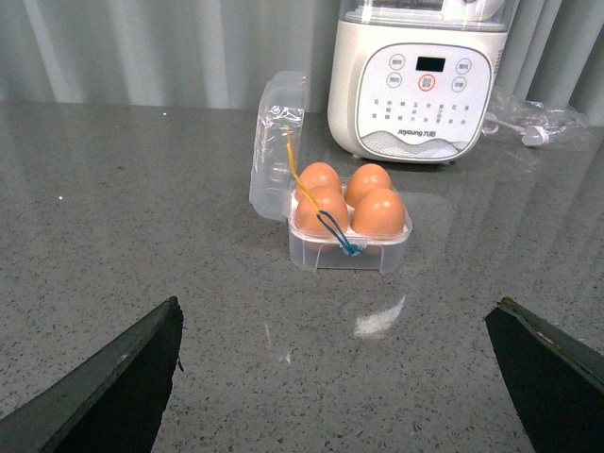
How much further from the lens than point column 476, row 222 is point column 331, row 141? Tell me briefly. 19.2 cm behind.
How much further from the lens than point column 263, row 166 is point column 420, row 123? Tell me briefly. 18.0 cm behind.
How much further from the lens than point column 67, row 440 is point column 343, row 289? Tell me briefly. 23.6 cm behind.
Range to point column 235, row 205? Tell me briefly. It's roughly 39.9 cm from the lens.
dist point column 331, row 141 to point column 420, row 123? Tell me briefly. My estimate is 16.8 cm.
